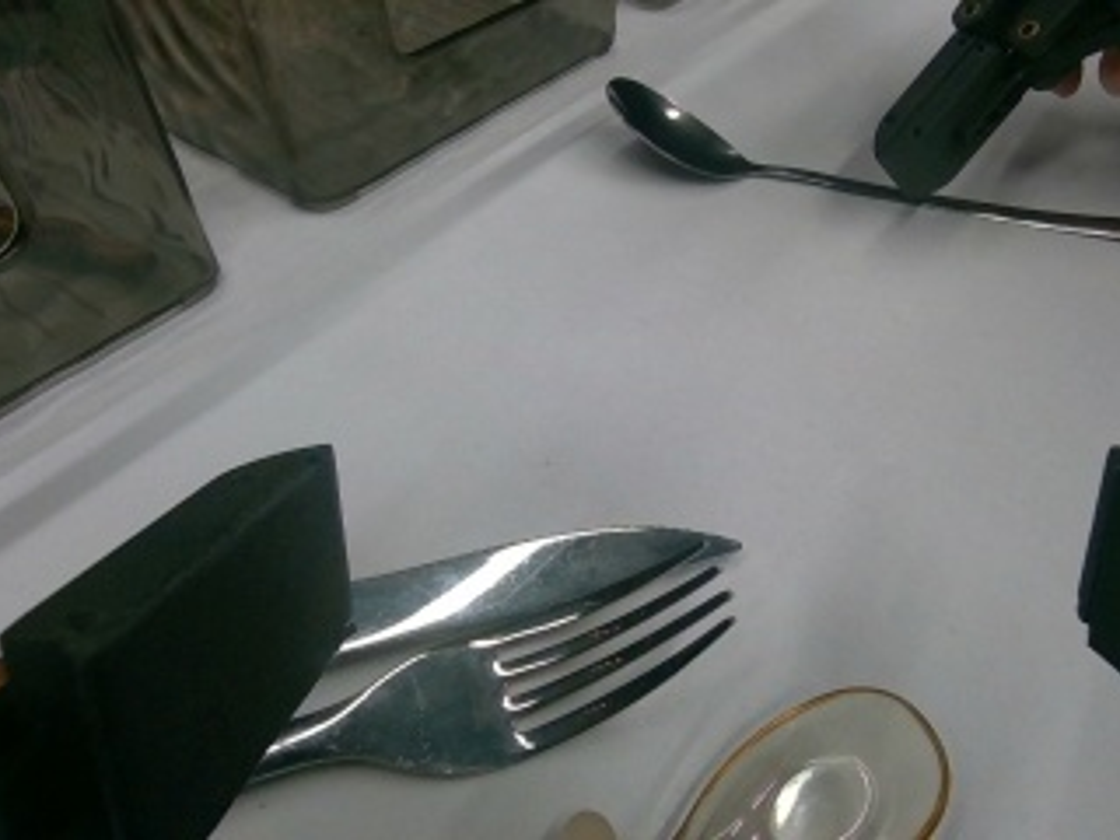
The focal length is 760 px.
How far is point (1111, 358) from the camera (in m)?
0.206
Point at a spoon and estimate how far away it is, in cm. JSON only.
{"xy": [677, 134], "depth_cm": 23.6}
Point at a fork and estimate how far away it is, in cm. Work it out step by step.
Pixel: (439, 722)
Edge pixels: (476, 641), (512, 762)
Size in the image = √((512 - 476)² + (762 - 641)²) = 126 px
True size ≈ 2.1 cm
Depth = focal length · true size / size in the image = 760 · 2.1 / 126 = 12.7 cm
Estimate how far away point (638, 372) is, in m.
0.187
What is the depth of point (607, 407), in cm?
17.8
